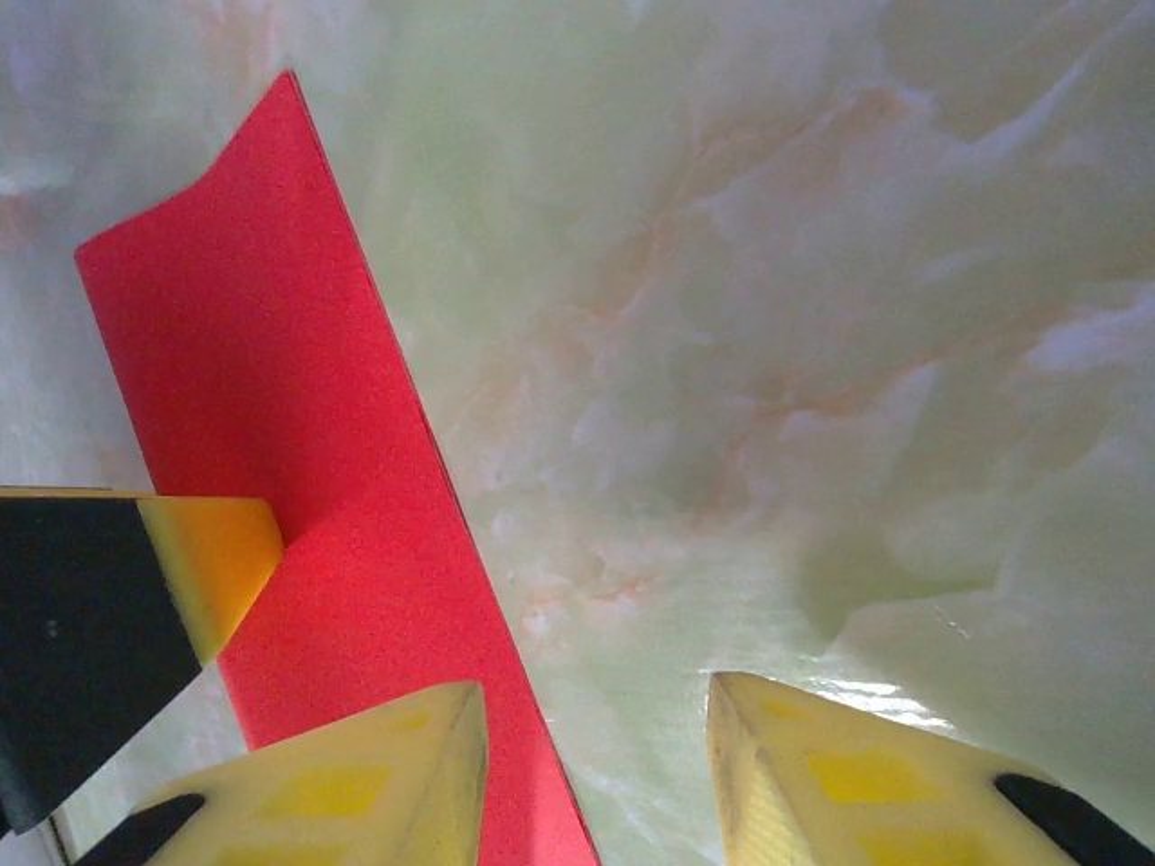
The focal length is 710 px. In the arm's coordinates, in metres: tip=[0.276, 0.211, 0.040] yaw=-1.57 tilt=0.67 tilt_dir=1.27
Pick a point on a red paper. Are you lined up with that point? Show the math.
Red paper: pixel (258, 361)
Going straight down, the gripper lands at: (696, 623)
Gap right in the image ≈ -0.117 m
Gap up in the image ≈ 0.036 m
Image right, in the arm's axes = (cos(yaw), sin(yaw)) = (cos(-1.57), sin(-1.57)) = (0.001, -1.000)
Image up, in the arm's axes = (-sin(yaw), cos(yaw)) = (1.000, 0.001)
Move = gap right * image right + gap up * image up = -0.117 * (0.001, -1.000) + 0.036 * (1.000, 0.001) = (0.036, 0.117) m
New position = tip + move = (0.276, 0.211) + (0.036, 0.117) = (0.312, 0.328) m
Length of the move = sqrt(0.036^2 + 0.117^2) = 0.122 m
Lined up (within 0.02 m)? 0.122 >= 0.02, so no
